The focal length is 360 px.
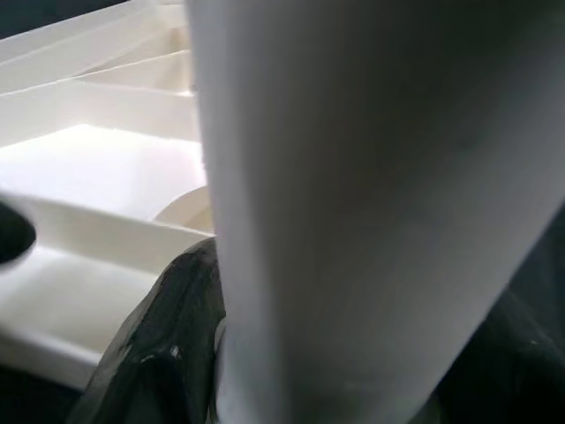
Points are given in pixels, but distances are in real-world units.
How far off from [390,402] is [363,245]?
2.8cm

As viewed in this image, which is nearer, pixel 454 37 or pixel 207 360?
pixel 454 37

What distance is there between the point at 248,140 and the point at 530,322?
5.5cm

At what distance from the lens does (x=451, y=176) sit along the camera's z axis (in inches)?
1.88

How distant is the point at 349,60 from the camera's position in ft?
0.135

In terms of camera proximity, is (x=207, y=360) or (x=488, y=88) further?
(x=207, y=360)

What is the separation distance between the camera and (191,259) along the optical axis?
73 millimetres

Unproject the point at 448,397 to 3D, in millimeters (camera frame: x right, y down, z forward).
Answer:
(29, 33, 61)

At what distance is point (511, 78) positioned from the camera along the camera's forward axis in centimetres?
4.3

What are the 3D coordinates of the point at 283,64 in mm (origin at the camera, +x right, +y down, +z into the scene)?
(0, -17, 44)

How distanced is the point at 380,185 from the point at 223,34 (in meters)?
0.029

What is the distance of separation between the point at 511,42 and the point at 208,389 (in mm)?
71

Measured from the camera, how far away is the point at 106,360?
2.31 inches

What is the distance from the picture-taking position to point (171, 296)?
0.065 m

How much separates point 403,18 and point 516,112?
0.064 feet

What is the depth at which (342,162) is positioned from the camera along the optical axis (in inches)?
1.85

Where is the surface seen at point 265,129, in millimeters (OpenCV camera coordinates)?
(-2, -10, 48)

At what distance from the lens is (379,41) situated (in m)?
0.040

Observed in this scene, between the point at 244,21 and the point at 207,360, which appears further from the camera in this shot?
the point at 207,360

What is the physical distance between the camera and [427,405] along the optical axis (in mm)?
62

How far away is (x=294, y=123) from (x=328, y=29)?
0.037ft
